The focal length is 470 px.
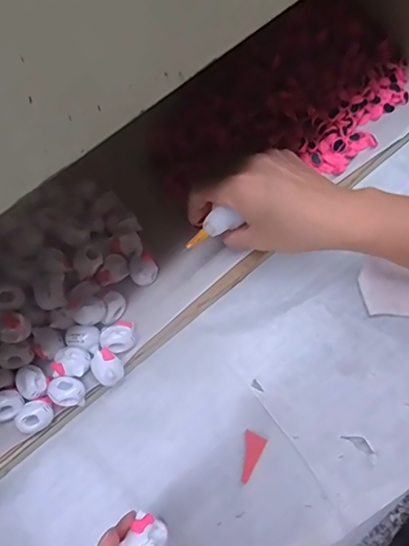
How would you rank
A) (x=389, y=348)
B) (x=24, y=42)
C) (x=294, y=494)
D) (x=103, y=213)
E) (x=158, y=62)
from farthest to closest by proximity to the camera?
(x=103, y=213) > (x=389, y=348) > (x=294, y=494) > (x=158, y=62) > (x=24, y=42)

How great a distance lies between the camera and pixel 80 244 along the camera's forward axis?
14.58 inches

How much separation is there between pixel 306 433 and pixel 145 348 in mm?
137

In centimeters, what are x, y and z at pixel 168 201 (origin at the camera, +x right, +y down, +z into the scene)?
(-3.0, -5.9, 41.1)

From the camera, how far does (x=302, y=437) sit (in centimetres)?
32.6

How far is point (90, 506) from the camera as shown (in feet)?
1.046

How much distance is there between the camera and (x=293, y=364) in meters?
0.351

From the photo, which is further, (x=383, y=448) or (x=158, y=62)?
(x=383, y=448)

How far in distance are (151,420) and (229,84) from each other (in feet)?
0.973

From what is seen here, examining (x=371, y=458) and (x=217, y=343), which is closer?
(x=371, y=458)

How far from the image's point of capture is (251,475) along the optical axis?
317mm

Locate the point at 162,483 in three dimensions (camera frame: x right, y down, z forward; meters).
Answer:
(-0.030, 0.150, 0.319)

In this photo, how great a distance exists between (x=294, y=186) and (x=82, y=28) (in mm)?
192

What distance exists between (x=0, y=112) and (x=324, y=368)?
0.278 m

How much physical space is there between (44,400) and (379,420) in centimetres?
24.2

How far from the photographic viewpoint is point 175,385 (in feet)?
1.153

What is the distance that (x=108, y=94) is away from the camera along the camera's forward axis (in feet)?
0.563

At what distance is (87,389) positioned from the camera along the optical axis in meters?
0.341

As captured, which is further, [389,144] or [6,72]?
[389,144]

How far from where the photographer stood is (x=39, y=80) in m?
0.151

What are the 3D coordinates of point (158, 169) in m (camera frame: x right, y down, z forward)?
(-0.039, -0.087, 0.418)

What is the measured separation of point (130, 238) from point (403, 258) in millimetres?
203

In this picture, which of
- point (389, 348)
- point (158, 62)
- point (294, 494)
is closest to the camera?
point (158, 62)
